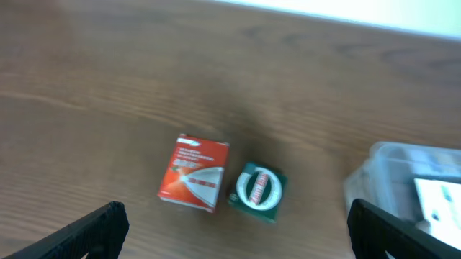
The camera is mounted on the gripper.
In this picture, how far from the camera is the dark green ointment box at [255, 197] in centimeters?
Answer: 29.7
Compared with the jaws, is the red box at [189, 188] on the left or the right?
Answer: left
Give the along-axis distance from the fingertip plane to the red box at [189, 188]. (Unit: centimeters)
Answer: 16.0
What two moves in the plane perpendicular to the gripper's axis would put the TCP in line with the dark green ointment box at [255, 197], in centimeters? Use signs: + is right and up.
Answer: (3.0, -13.5)
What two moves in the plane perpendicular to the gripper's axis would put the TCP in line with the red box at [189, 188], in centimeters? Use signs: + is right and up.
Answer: (-5.3, -12.2)
